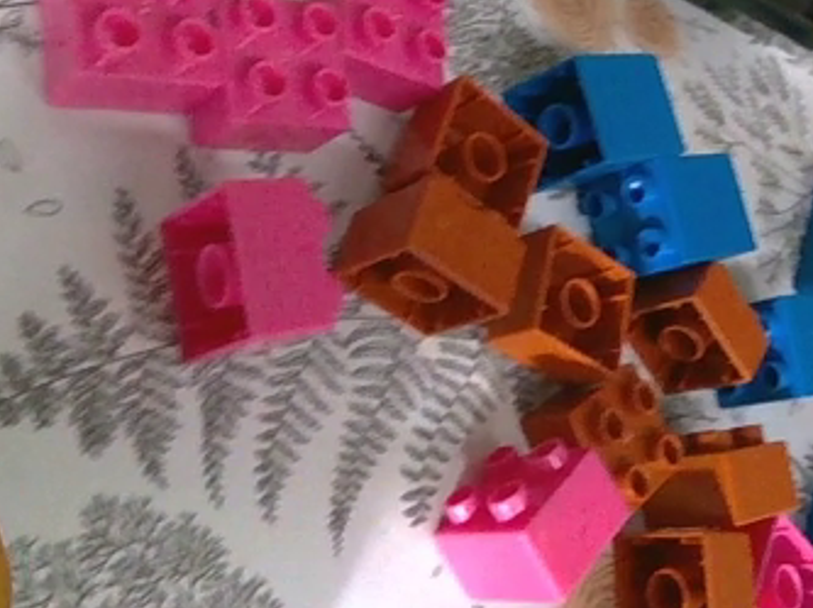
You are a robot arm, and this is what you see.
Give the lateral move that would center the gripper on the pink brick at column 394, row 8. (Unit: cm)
left by 1.6 cm
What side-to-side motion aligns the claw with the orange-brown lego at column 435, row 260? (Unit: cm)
left by 0.5 cm
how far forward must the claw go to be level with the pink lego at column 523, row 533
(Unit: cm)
8.2 cm
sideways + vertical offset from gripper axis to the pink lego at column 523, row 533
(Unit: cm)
right by 1.4 cm, down by 8.3 cm
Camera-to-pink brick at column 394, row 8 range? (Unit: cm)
24.0 cm
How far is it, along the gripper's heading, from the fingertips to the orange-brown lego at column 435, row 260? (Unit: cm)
11.3 cm
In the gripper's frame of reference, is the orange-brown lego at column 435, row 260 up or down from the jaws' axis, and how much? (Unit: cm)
down by 3.2 cm
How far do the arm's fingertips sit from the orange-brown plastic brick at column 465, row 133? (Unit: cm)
16.6 cm
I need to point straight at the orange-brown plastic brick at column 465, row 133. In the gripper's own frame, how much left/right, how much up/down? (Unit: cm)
right by 0.2 cm, down by 2.4 cm
